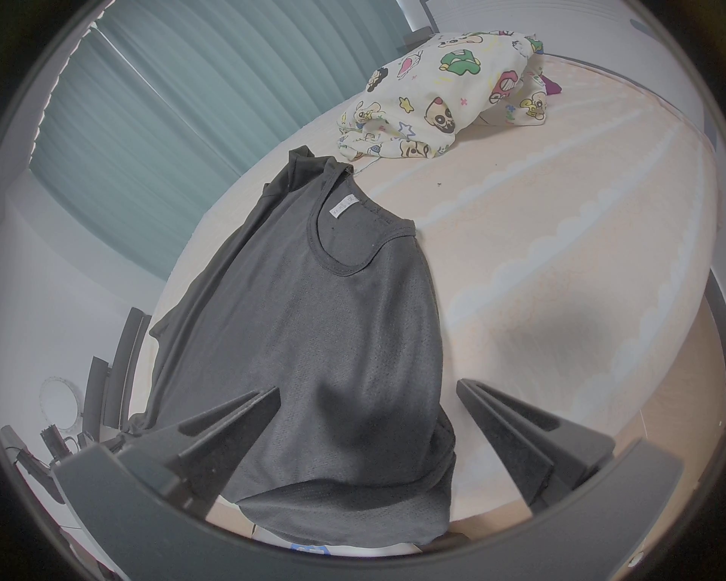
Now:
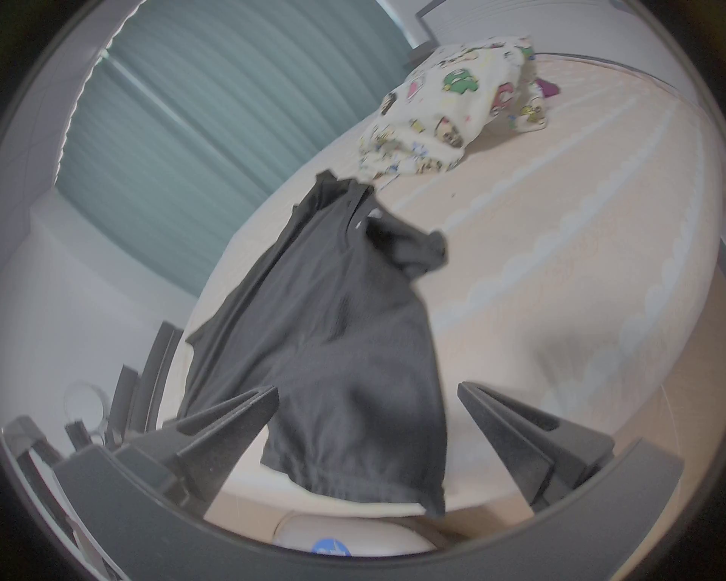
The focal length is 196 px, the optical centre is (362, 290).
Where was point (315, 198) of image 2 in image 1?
[288, 176]
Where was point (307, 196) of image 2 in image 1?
[280, 175]
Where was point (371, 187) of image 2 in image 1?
[349, 169]
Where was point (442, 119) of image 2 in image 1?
[435, 100]
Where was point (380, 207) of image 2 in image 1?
[357, 191]
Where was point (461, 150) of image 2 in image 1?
[451, 136]
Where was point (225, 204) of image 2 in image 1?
[197, 181]
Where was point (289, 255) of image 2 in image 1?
[256, 240]
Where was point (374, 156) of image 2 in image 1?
[356, 135]
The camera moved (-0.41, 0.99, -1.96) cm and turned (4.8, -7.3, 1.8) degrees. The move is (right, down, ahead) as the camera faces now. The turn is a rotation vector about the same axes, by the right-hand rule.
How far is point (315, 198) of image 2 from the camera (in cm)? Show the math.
Match in image 1: (288, 176)
Lens distortion: too large to triangulate
Depth by eye ≈ 34.2 cm
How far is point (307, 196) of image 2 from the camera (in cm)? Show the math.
Match in image 1: (280, 175)
Lens distortion: too large to triangulate
Depth by eye ≈ 34.6 cm
